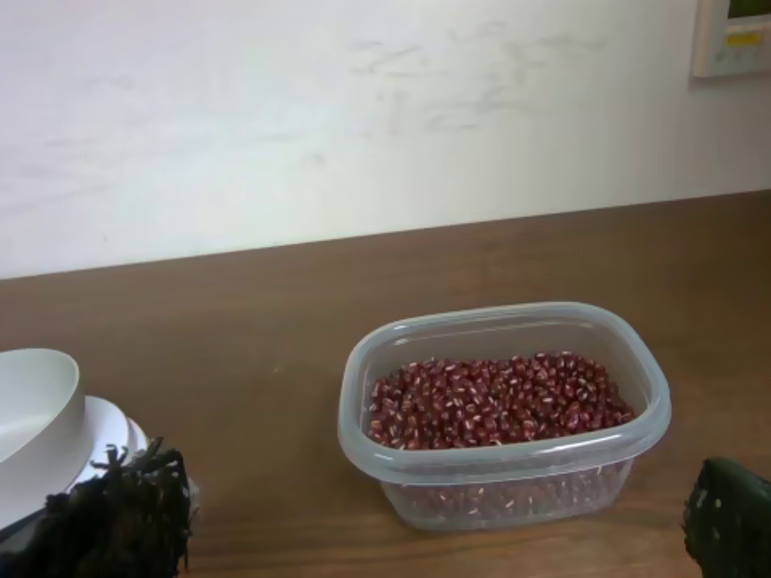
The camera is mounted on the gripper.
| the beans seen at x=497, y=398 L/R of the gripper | right |
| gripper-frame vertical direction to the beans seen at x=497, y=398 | down |
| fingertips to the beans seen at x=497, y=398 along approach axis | 6.6 in |
